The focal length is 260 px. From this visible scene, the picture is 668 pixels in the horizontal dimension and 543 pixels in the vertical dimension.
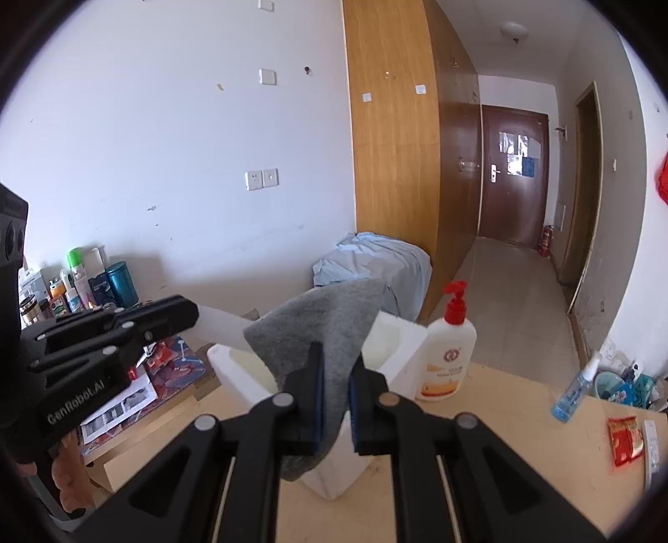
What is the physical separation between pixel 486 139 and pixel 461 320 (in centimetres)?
380.0

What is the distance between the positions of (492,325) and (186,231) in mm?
1968

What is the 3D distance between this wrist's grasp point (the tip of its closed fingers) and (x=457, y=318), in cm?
21.4

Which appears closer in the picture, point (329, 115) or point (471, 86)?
point (329, 115)

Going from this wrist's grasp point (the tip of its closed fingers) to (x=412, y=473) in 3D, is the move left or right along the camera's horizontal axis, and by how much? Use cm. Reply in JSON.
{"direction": "right", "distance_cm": 1.8}

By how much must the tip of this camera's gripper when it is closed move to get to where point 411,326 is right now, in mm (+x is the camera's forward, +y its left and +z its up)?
(139, -82, -10)

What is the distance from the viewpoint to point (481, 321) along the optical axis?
5.494ft

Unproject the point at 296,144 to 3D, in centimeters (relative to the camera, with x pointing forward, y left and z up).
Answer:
(117.1, 19.8, 72.3)

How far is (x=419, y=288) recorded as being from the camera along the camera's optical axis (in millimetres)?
1458

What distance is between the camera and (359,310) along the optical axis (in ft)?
0.366

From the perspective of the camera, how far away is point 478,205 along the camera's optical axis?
10.032 ft

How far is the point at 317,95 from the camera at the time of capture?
115.7 centimetres

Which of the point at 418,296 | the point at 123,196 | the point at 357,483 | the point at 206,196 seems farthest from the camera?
the point at 418,296

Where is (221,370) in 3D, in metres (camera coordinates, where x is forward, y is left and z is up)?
(0.225, 0.112, -0.085)

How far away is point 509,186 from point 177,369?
400.7 centimetres

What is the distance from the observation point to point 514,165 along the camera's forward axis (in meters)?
2.654

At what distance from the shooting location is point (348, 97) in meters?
1.354

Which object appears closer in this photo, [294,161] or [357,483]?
[357,483]

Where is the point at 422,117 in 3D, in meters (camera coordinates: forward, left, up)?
(1.179, -0.501, 0.957)

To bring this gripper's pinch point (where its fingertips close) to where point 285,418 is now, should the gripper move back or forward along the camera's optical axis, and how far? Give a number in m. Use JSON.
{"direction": "back", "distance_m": 0.056}

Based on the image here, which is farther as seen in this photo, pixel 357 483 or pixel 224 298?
pixel 224 298

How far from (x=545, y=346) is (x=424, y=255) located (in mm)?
1147

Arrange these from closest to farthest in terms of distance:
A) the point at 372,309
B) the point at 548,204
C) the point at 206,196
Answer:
the point at 372,309, the point at 206,196, the point at 548,204

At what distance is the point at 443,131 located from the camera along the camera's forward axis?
122.5 centimetres

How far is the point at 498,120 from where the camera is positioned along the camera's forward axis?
248.7 cm

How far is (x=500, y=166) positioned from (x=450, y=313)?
3746 mm

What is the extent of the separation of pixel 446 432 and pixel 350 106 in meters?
1.798
